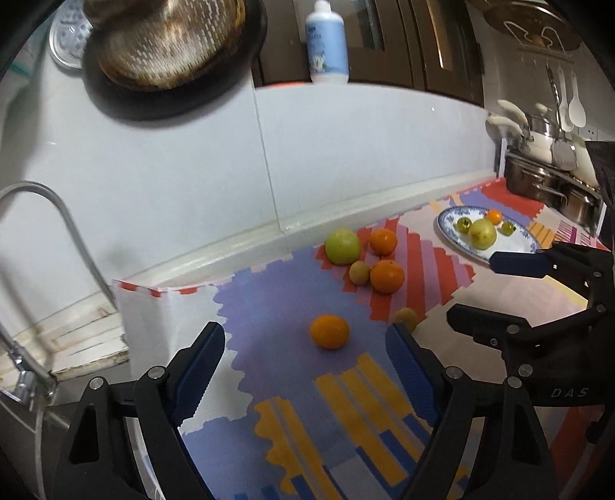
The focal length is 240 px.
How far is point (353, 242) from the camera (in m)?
0.309
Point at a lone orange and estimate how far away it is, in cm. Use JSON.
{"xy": [330, 331], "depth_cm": 20.4}
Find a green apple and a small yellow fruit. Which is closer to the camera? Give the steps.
Green apple: at (343, 246), depth ≈ 30.4 cm
Small yellow fruit: at (359, 272), depth ≈ 27.5 cm
Compare the depths: 27.5 < 30.4
Closer: small yellow fruit
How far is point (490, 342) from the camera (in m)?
0.088
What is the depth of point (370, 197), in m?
0.378
